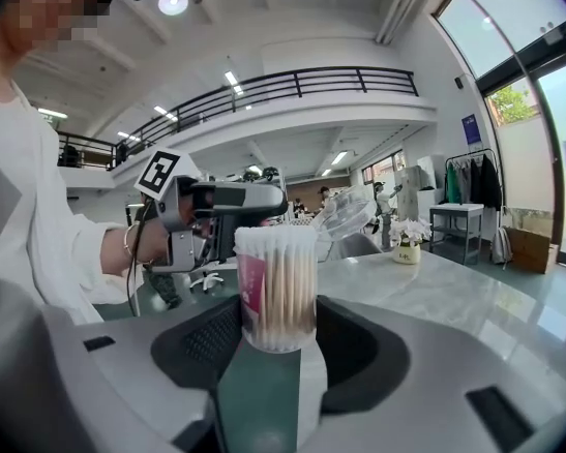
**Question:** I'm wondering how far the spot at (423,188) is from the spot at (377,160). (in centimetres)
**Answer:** 257.7

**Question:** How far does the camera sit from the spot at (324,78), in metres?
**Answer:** 2.206

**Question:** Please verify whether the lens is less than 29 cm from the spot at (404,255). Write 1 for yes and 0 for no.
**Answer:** 0

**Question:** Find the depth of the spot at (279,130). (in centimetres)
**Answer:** 233.4

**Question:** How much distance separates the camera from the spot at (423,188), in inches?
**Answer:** 98.3

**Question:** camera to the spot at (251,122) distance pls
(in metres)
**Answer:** 2.284

